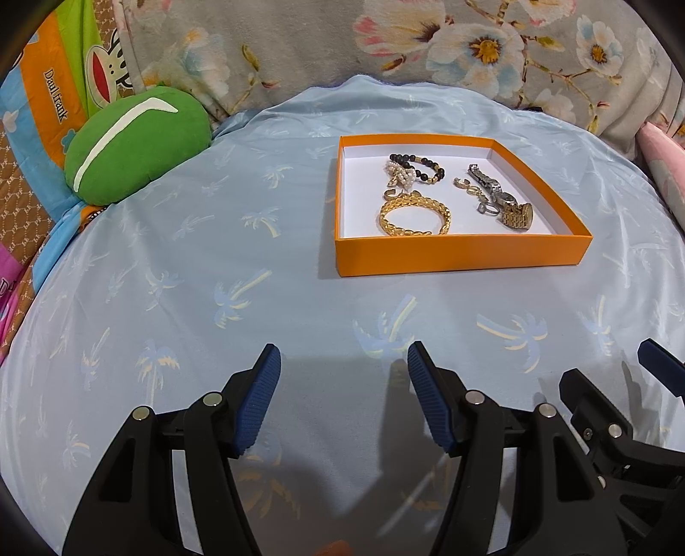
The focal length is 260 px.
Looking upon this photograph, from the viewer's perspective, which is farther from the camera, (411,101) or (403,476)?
(411,101)

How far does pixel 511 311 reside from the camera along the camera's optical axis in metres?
0.14

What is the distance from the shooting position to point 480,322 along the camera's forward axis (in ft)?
0.46

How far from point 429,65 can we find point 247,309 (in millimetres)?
547

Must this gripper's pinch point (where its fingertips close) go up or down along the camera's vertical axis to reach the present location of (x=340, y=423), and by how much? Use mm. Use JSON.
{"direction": "down", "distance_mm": 34}

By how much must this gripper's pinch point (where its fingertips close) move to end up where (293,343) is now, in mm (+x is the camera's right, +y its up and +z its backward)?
(-28, -2, -13)

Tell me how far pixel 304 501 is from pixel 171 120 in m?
0.62

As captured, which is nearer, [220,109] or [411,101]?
[411,101]

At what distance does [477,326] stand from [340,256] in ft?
0.30

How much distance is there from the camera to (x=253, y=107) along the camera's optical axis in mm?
477

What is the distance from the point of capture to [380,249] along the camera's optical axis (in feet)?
0.51

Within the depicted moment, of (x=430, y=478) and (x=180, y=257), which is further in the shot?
(x=180, y=257)

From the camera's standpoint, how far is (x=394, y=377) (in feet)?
0.41

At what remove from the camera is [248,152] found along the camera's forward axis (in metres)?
0.35

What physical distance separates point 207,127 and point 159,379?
541 millimetres

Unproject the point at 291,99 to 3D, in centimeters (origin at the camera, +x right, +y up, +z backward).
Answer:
(-10.0, 35.1, -42.5)

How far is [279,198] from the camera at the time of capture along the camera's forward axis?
258mm

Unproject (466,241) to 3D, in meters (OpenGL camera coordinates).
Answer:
(0.075, 0.022, -0.147)

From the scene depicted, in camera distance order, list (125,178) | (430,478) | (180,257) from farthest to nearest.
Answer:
(125,178) → (180,257) → (430,478)

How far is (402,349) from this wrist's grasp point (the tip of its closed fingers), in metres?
0.03

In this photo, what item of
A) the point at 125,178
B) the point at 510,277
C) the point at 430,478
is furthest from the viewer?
the point at 125,178

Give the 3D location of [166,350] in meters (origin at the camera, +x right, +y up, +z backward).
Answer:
(-0.118, -0.048, -0.143)

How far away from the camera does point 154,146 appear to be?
0.37 m

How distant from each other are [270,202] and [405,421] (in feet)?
0.75

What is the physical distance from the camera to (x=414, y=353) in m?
0.11

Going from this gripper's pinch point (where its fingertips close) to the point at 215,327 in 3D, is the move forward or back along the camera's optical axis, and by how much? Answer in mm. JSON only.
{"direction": "forward", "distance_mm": 24}

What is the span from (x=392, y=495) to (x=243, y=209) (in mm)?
264
